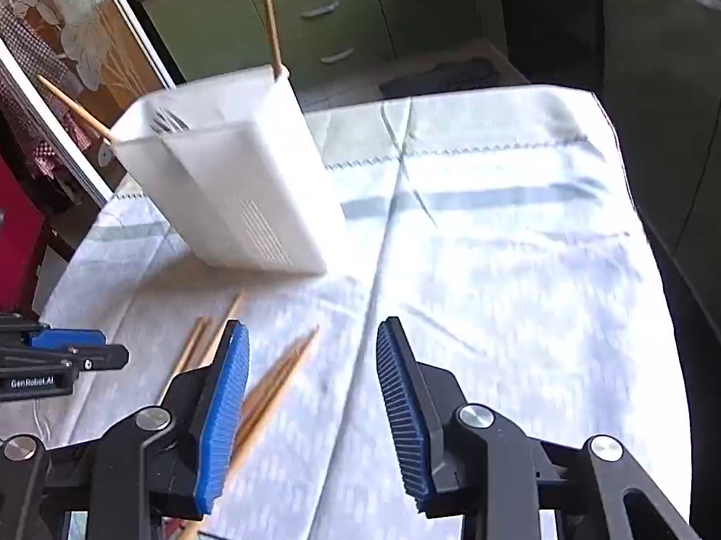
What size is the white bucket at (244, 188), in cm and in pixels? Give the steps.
Actual span ≈ 16.4 cm
Opposite edges: (189, 83), (263, 269)
Span in the image = √((263 − 189)² + (269 − 83)²) = 200 px
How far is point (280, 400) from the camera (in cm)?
29.7
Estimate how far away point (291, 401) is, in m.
0.295
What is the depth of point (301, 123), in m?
0.296
